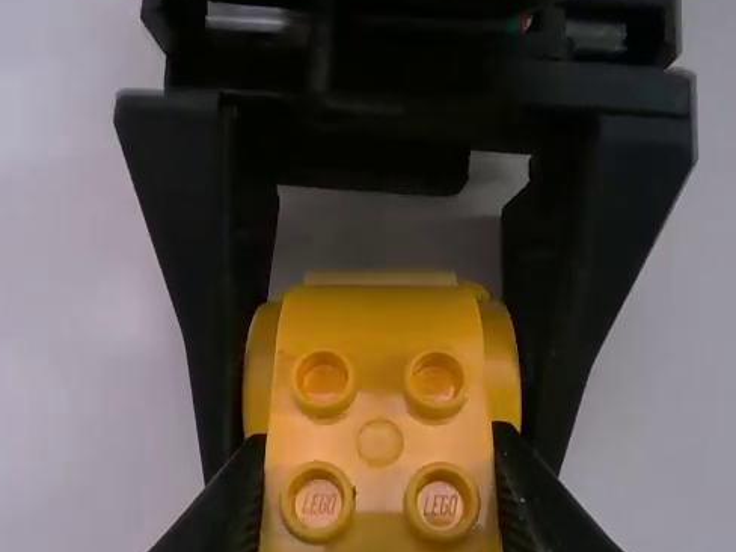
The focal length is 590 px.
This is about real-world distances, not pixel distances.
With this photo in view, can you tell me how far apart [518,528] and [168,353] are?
0.348 feet

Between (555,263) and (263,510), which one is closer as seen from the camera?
(263,510)

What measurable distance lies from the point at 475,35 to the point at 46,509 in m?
0.134

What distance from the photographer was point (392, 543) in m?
0.079

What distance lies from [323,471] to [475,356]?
28 millimetres

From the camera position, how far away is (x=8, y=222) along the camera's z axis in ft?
0.563

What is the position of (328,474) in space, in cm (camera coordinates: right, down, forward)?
(-0.5, 2.7, 8.1)

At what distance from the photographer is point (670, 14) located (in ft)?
0.340

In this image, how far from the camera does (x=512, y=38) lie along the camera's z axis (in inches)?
3.82

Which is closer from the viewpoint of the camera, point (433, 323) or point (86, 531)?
point (433, 323)

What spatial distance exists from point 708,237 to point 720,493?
71 mm

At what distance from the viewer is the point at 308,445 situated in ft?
0.279

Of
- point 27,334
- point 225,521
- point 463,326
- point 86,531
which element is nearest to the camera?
point 225,521

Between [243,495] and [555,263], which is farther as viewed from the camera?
[555,263]

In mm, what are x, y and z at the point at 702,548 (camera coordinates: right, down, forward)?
(72, 58, 127)

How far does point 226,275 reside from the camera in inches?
4.14

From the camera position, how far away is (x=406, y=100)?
0.098 m

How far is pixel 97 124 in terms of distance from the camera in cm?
19.0

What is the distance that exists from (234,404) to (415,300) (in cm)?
4.0

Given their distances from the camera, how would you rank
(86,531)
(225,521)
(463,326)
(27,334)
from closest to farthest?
(225,521) → (463,326) → (86,531) → (27,334)

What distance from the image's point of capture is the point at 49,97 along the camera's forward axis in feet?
0.648

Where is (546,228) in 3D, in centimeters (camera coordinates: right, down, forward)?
(3.4, -0.9, 11.1)

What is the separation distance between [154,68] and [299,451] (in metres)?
0.167
